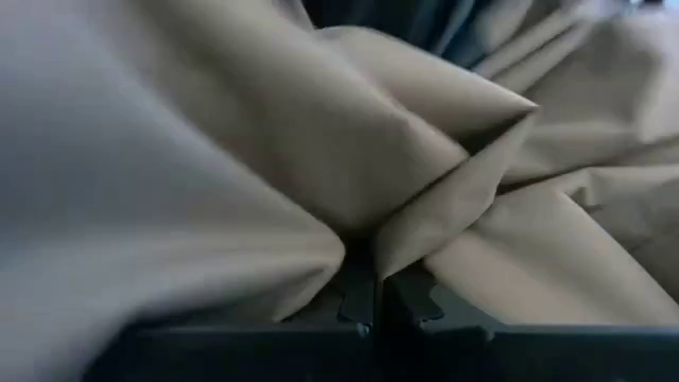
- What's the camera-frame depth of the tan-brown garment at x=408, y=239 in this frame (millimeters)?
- The tan-brown garment at x=408, y=239 sits about 89 millimeters away.
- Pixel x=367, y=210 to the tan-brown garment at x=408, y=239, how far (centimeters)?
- About 1.5 centimeters, straight-line.
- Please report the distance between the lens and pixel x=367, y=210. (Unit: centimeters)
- It's 9.8 centimeters away.
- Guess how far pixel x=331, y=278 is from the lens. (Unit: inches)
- It's about 3.0 inches away.
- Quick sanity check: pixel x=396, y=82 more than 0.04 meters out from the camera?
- Yes
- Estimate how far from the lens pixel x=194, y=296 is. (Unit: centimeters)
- Maybe 6.4 centimeters.
